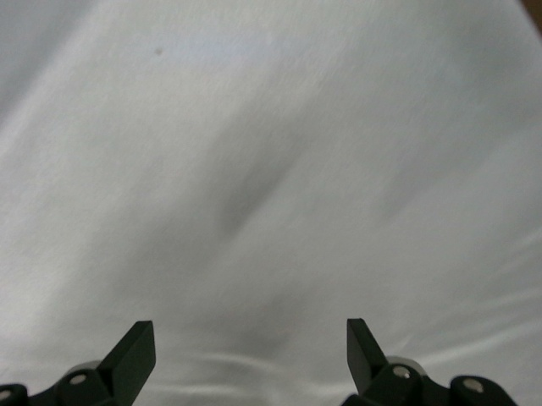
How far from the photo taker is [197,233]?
0.207 metres

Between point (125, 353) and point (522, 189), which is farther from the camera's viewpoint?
point (522, 189)

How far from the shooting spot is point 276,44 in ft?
0.576

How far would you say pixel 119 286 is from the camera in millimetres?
214

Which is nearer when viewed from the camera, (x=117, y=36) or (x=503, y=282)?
(x=117, y=36)

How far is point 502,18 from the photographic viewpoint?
0.179 meters

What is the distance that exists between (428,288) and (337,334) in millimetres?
73

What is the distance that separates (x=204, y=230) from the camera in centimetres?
20.6

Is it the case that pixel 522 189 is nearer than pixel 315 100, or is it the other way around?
pixel 315 100

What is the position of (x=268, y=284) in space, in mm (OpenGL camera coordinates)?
(-3, -54, -222)

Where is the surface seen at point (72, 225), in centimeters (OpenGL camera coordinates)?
(-12.3, -1.3, -19.9)

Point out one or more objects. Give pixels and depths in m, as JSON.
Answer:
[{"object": "cloth", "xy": [271, 170], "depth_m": 0.197}]

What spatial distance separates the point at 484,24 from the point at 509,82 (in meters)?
0.037

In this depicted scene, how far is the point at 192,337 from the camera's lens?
0.756 feet

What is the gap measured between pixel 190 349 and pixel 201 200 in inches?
4.44

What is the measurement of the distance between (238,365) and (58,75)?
21.9cm

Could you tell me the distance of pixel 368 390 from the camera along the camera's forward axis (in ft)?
0.303

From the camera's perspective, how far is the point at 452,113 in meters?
0.194
